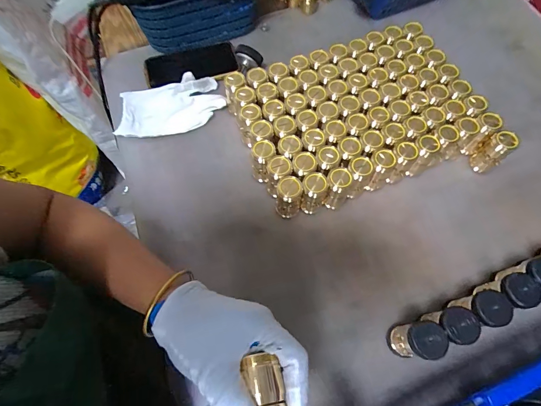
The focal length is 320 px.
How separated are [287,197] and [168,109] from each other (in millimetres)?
252

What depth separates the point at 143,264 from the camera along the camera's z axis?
0.305 meters

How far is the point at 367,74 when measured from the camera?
1.542 ft

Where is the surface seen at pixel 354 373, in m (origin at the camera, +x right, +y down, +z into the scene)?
(0.093, 0.189, 0.357)

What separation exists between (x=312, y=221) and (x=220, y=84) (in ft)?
0.906

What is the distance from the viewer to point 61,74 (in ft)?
2.199

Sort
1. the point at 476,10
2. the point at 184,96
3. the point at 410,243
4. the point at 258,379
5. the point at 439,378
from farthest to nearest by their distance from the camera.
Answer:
the point at 476,10, the point at 184,96, the point at 410,243, the point at 439,378, the point at 258,379

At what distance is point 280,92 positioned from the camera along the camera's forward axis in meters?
0.464

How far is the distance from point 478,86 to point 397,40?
0.529 ft

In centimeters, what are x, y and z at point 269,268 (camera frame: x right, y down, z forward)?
(-0.1, 8.3, 41.1)

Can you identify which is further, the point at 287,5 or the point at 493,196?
the point at 287,5

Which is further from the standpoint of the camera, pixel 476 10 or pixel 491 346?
pixel 476 10

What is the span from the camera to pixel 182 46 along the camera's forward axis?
55.0 centimetres

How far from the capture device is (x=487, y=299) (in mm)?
322

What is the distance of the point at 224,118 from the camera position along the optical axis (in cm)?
50.6

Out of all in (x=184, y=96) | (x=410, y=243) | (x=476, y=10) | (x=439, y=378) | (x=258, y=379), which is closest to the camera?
(x=258, y=379)

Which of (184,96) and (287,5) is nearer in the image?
(184,96)

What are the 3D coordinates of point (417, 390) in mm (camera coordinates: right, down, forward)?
(161, 205, 352)

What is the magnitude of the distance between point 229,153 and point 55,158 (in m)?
0.644

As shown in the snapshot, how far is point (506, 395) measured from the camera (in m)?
0.272

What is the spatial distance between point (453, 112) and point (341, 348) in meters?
0.341

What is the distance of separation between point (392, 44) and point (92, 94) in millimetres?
647

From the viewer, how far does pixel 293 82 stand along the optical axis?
45.6 centimetres
